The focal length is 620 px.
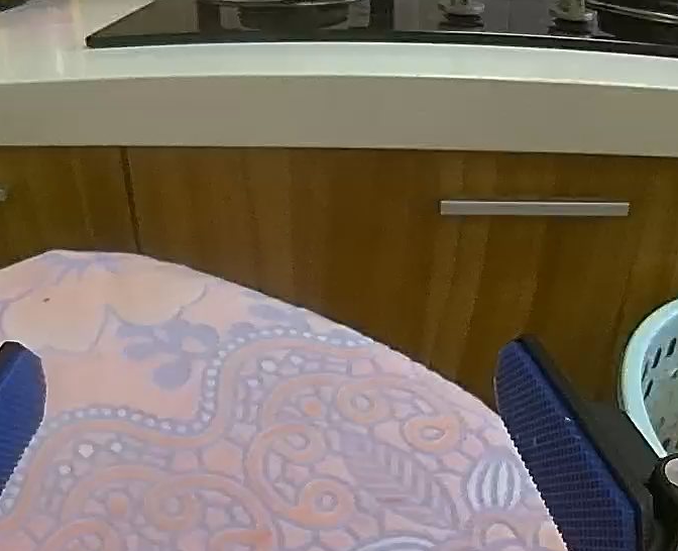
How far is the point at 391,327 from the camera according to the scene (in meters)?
0.49

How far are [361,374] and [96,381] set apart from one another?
13.1 centimetres

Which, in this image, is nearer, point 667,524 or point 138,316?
point 667,524

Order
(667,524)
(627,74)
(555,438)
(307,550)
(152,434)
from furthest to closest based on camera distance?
(627,74), (152,434), (307,550), (555,438), (667,524)

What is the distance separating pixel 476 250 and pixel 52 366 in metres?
0.30

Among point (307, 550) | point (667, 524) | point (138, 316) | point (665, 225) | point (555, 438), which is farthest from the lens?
point (665, 225)

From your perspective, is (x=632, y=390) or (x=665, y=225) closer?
(x=632, y=390)

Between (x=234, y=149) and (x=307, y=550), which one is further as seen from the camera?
(x=234, y=149)

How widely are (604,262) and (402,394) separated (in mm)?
247

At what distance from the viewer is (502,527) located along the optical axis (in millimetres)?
231

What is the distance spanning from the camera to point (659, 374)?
453 mm

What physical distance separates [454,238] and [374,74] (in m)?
0.14

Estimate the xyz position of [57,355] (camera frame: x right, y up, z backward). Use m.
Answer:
(-0.147, -0.046, -0.302)

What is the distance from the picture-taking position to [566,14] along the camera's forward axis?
454mm

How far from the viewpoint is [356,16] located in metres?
0.49

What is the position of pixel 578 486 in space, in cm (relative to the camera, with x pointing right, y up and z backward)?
(3.5, -3.2, -8.2)

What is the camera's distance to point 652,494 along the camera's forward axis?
0.07 m

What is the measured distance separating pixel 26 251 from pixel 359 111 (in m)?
0.30

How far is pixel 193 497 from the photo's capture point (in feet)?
0.79

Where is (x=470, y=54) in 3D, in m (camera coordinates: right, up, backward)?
(0.095, 0.151, -0.407)

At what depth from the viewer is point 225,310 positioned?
1.115 ft

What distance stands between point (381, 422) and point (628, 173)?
10.42 inches

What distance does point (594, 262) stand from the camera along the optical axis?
0.45 m
